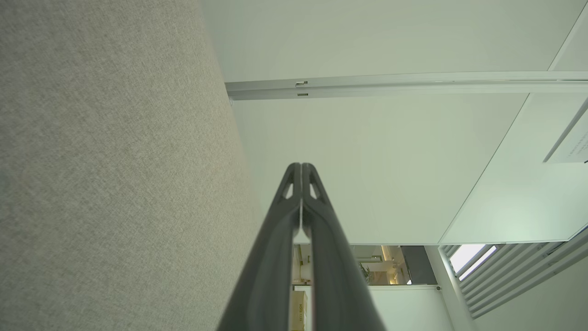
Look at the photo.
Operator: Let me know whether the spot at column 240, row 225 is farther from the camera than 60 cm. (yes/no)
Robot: no
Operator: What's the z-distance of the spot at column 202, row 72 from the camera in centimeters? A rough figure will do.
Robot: 30 cm
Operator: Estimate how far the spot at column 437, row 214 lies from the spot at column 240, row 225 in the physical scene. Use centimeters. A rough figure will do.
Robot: 98 cm
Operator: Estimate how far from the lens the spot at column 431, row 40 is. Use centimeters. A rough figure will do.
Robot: 57 cm
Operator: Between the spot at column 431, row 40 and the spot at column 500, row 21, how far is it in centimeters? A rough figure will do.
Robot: 16 cm
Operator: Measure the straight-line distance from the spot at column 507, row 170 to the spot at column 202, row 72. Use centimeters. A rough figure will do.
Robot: 105 cm
